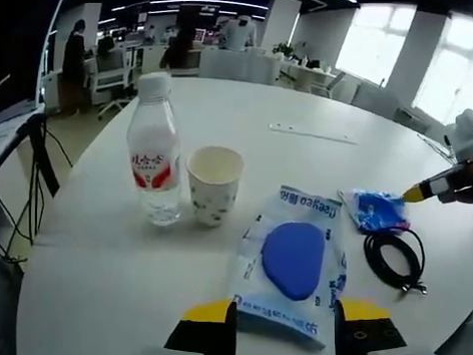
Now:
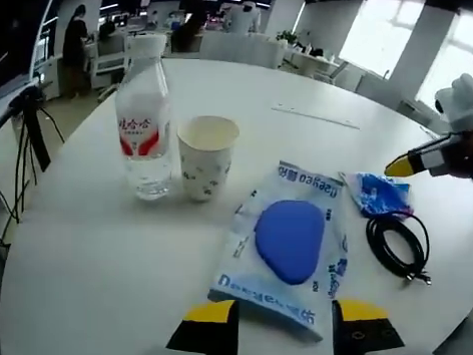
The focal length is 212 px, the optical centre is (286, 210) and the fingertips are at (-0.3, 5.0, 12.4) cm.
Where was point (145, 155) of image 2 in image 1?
[158, 188]
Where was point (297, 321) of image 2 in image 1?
[301, 332]
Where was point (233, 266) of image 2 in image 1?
[244, 286]
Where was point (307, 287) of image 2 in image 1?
[310, 302]
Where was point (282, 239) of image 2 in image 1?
[286, 259]
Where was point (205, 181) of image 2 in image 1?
[215, 209]
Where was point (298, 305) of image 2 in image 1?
[303, 318]
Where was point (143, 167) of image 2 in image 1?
[156, 197]
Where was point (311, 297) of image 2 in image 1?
[314, 311]
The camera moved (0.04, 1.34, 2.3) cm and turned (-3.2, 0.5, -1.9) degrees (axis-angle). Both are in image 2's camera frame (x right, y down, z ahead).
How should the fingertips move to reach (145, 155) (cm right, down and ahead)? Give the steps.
In image 1: (158, 188)
Lens distortion: too large to triangulate
Depth: about 16.2 cm
Right of the camera: about -13.2 cm
Down from the camera: about -5.1 cm
From the fingertips = (right, down, depth) - fingertips = (-13.2, -5.1, 16.2) - (-0.3, 5.0, 12.4) = (-12.9, -10.1, 3.8) cm
Between the fingers? no
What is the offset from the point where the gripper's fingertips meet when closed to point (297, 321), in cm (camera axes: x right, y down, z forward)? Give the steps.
In image 1: (301, 332)
Lens distortion: too large to triangulate
Depth: about 15.4 cm
Right of the camera: about 0.9 cm
Down from the camera: about 8.9 cm
From the fingertips = (right, down, depth) - fingertips = (0.9, 8.9, 15.4) - (-0.3, 5.0, 12.4) = (1.2, 3.9, 3.0) cm
Between the fingers? no
